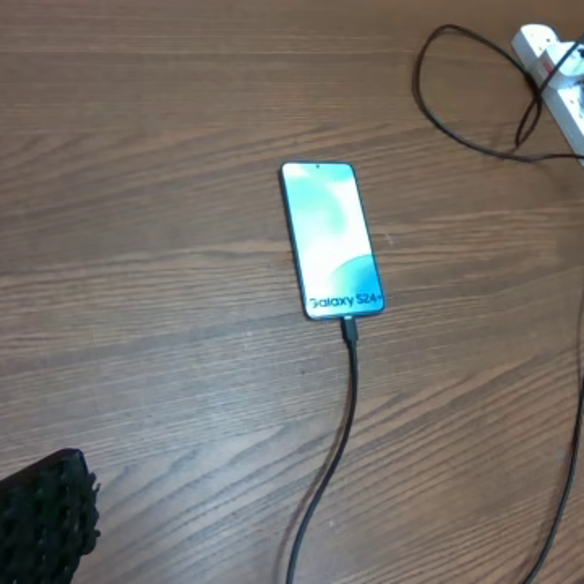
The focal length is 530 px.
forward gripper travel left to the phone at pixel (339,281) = 14.2 in
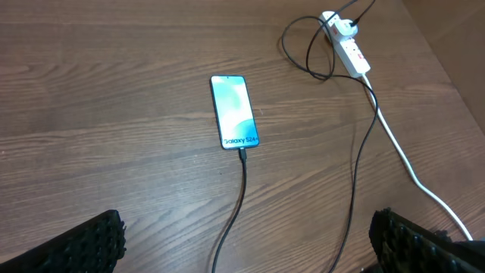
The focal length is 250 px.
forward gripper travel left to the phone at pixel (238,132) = 14.2 in
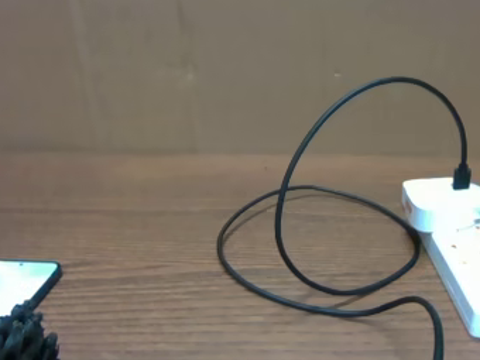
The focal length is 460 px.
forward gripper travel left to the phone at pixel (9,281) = 9.4 in
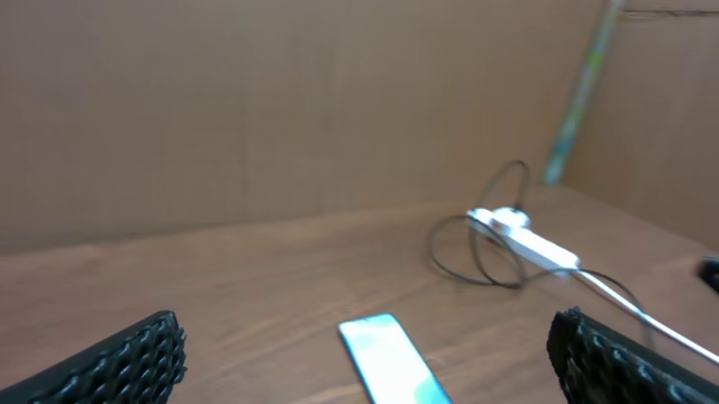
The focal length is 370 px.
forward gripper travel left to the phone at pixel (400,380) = 7.5 in
